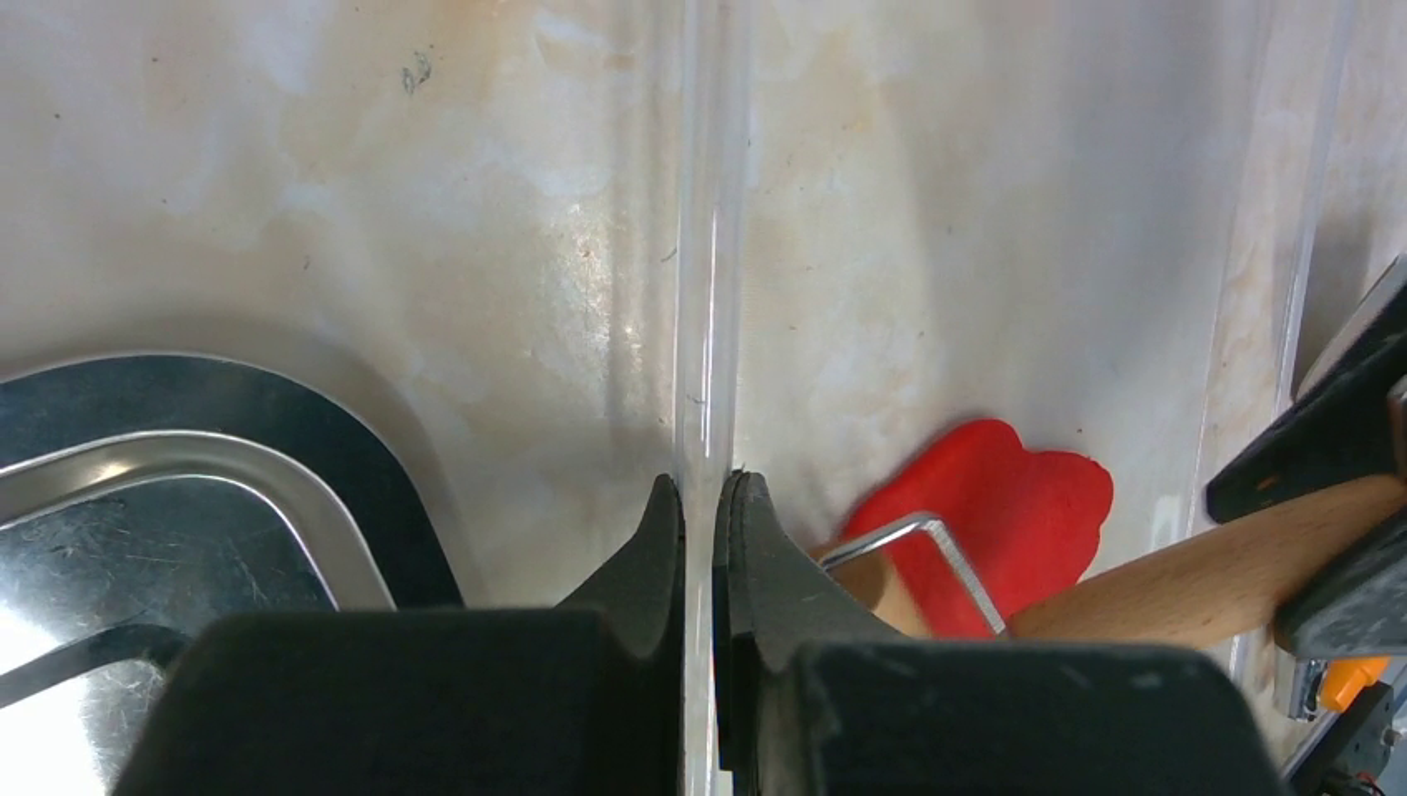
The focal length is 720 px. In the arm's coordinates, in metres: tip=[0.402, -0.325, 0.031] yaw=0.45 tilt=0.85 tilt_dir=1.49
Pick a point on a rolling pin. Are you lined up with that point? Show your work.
Rolling pin: pixel (1188, 596)
Where the gripper would land if it went straight down: (684, 475)
Error right in the image ~ 0.100 m
Error up in the image ~ -0.028 m
Image right, in the arm's axes = (cos(yaw), sin(yaw)) = (cos(0.45), sin(0.45)) = (0.900, 0.435)
Image up, in the arm's axes = (-sin(yaw), cos(yaw)) = (-0.435, 0.900)
Move = error right * image right + error up * image up = 0.100 * (0.900, 0.435) + (-0.028) * (-0.435, 0.900) = (0.102, 0.018) m
Goal = tip + move = (0.402, -0.325) + (0.102, 0.018) = (0.504, -0.307) m
Length of the move = sqrt(0.102**2 + 0.018**2) = 0.104 m
Lined up (within 0.02 m)? 0.104 >= 0.02, so no
